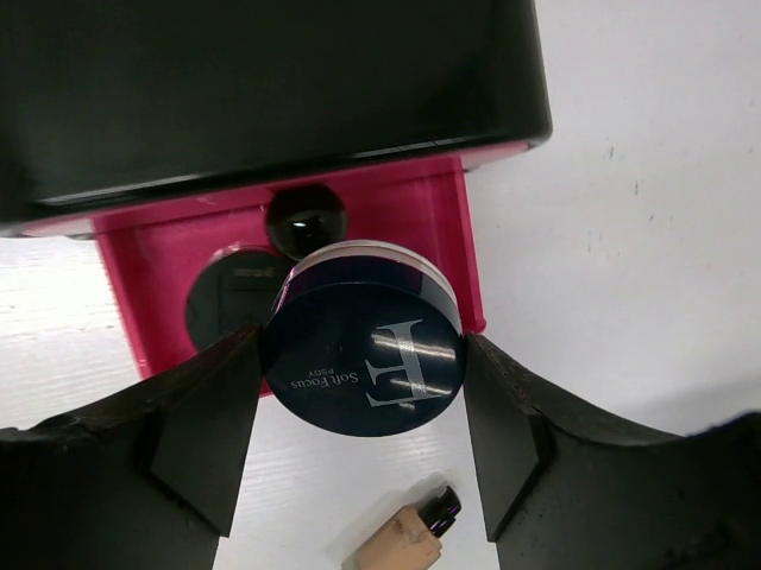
**Question:** How wide must the gripper open to fit around the round blue-lidded compact? Use inches.
**Answer:** 2.3 inches

